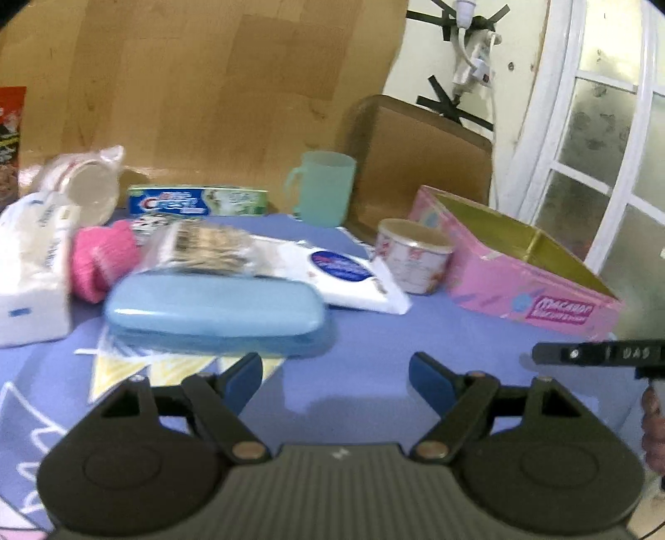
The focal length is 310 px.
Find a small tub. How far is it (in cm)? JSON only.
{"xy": [411, 256], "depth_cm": 29.1}
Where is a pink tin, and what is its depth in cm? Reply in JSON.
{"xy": [519, 286], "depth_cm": 29.0}
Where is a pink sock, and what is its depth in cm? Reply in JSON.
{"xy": [102, 259], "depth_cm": 15.1}
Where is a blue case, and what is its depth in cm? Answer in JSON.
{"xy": [214, 307], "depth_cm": 16.7}
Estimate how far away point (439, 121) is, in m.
0.50
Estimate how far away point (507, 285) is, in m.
0.29
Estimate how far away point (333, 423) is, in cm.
15.5
